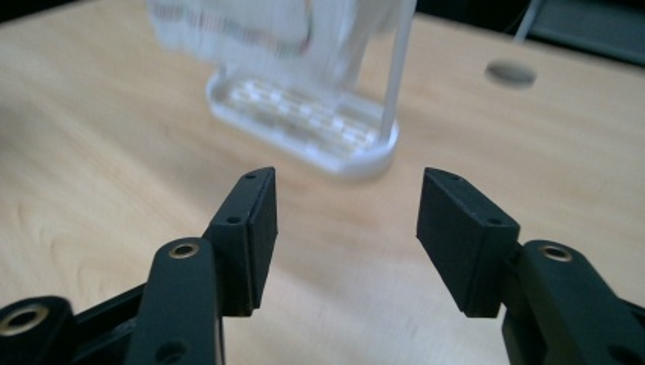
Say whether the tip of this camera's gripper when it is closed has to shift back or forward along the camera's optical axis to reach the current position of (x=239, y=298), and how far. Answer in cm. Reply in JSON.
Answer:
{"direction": "back", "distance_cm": 3.6}

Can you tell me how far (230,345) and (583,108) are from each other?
0.346m

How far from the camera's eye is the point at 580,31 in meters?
1.286

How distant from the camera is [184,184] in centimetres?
23.0

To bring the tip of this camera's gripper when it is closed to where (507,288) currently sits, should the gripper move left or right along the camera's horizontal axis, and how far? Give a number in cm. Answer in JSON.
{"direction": "right", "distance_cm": 3.1}

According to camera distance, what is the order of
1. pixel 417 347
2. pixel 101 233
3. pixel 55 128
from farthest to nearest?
pixel 55 128, pixel 101 233, pixel 417 347

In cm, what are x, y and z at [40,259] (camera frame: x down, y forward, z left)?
(4.5, 19.1, 16.4)

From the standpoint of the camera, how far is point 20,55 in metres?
0.355

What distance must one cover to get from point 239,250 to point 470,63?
14.16 inches

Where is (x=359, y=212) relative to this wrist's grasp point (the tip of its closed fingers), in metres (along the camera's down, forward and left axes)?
(0.013, 0.104, -0.016)

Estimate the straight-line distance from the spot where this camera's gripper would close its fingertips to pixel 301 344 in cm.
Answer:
9.0

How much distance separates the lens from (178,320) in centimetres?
5.2

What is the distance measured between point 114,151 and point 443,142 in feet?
0.841

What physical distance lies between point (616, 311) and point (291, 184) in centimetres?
19.3

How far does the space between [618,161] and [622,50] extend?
4.699 ft

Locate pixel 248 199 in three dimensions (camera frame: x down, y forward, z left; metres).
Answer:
(0.005, 0.084, 0.019)

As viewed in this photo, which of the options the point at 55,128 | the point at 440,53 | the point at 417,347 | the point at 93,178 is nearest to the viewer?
the point at 417,347

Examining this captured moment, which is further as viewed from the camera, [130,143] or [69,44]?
[69,44]

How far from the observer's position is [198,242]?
73mm

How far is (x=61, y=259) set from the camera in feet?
0.626

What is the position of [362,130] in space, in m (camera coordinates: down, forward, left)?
(-0.040, 0.253, -0.031)

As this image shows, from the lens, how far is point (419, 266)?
7.47 inches

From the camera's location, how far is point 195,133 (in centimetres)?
26.8

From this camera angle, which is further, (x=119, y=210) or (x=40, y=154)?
(x=40, y=154)

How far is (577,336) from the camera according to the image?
0.047 metres

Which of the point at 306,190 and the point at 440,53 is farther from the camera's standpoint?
the point at 440,53

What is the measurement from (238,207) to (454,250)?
5.3 centimetres
